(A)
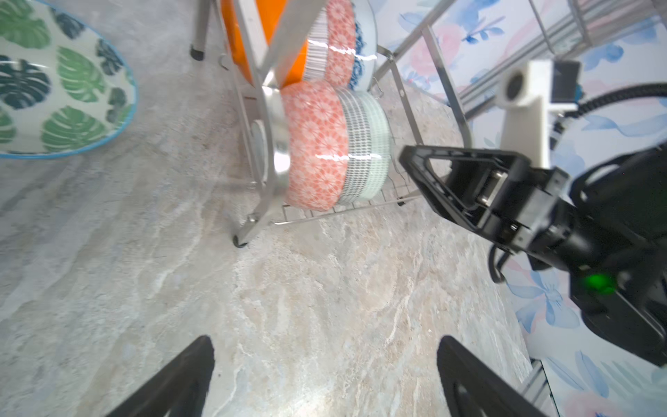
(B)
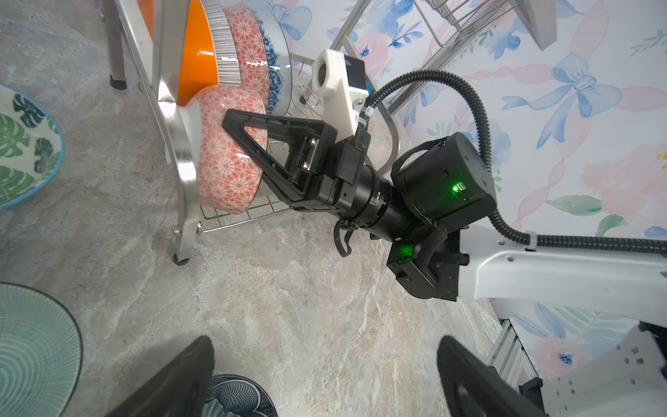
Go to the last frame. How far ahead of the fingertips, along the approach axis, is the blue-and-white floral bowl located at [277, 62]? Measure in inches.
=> About 10.3 inches along the axis.
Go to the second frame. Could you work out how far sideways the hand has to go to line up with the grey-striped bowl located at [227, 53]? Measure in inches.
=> Best guess: 3.9 inches to the left.
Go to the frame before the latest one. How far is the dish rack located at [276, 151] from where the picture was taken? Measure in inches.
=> 5.9 inches.
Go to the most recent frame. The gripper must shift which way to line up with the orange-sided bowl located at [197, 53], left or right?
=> Easy: left.
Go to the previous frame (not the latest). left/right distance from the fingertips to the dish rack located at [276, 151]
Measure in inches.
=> Around 1.2 inches to the left.
